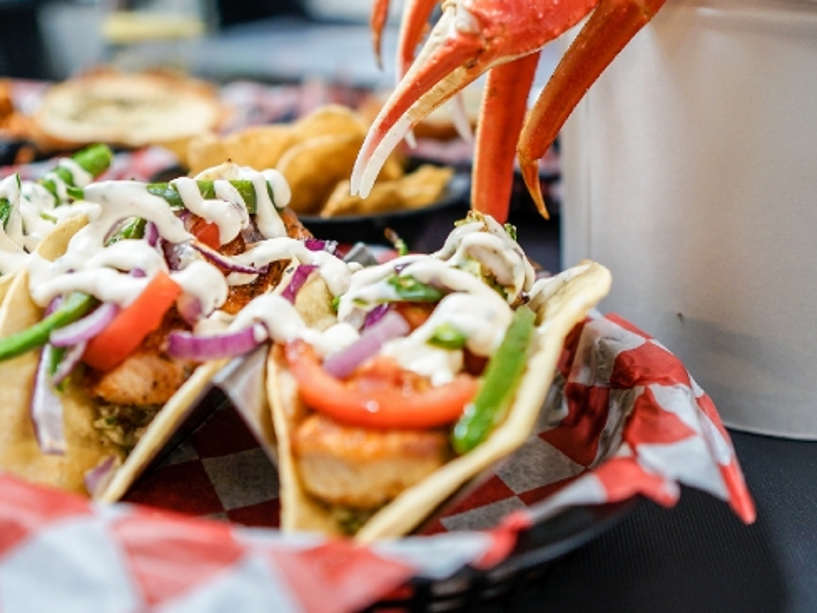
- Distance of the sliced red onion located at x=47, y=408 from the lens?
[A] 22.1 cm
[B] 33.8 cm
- B
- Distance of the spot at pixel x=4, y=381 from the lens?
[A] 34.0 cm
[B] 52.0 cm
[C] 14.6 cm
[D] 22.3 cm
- A
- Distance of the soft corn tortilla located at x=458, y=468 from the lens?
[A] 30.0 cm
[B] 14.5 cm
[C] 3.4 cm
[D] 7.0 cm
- A
